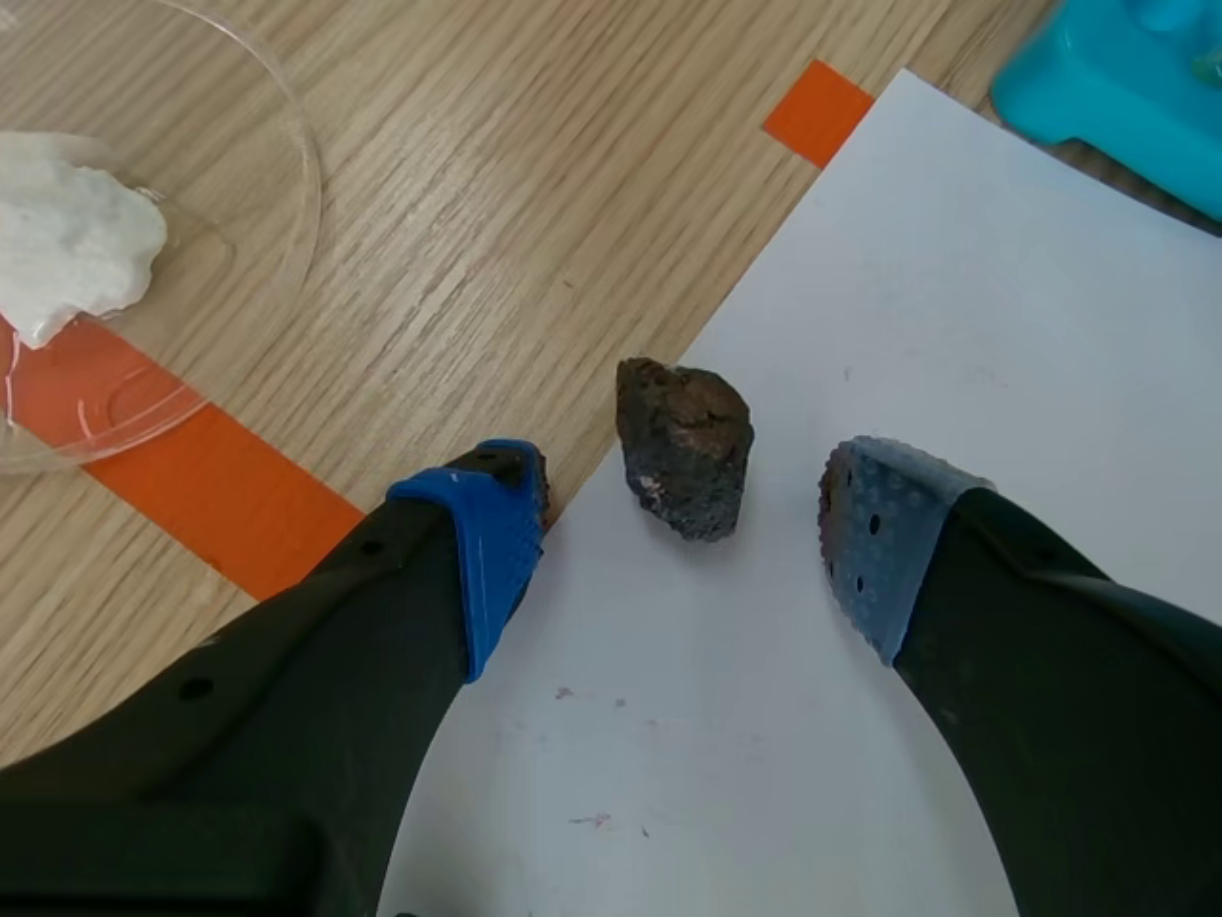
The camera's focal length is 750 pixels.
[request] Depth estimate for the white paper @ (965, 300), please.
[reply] I'd say 13.0 cm.
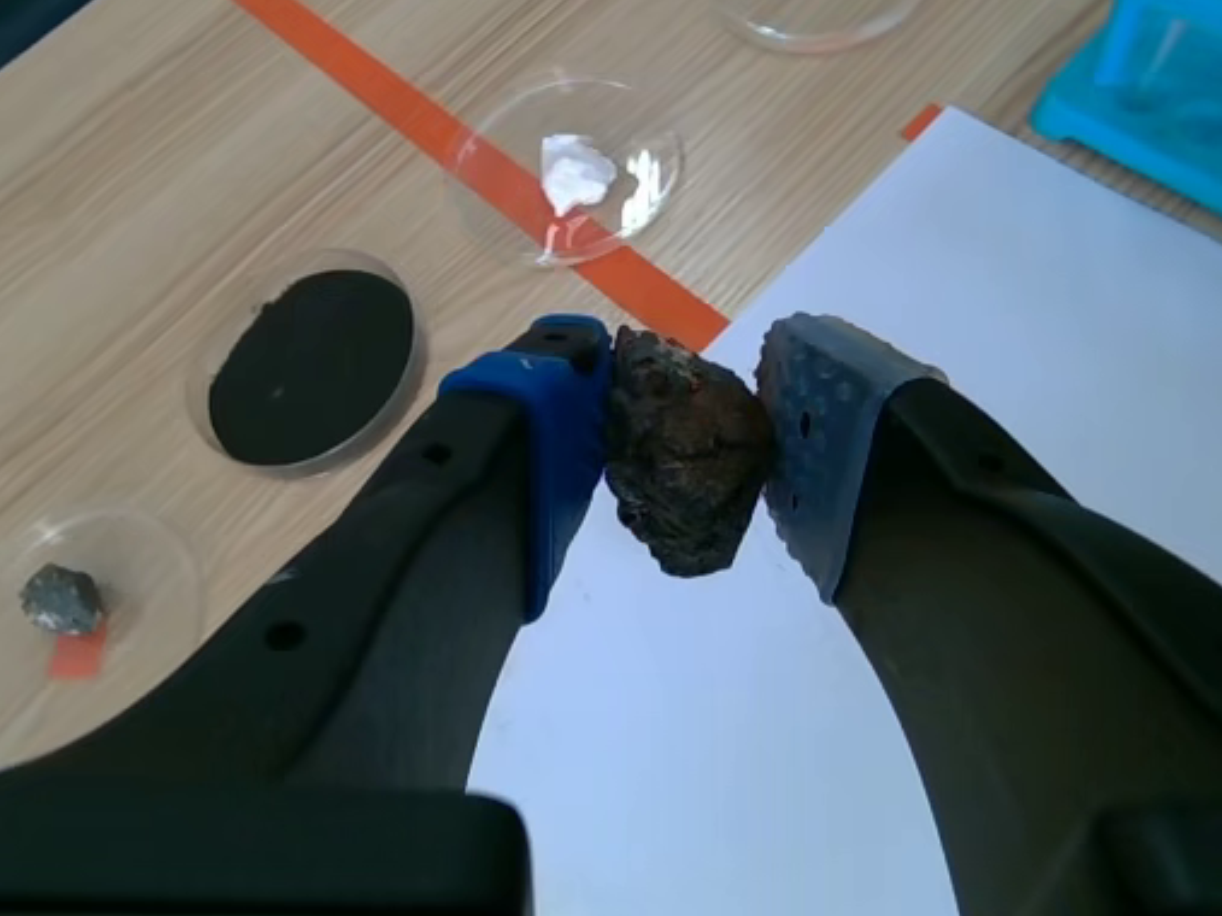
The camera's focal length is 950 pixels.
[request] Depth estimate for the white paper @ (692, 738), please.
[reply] I'd say 26.0 cm.
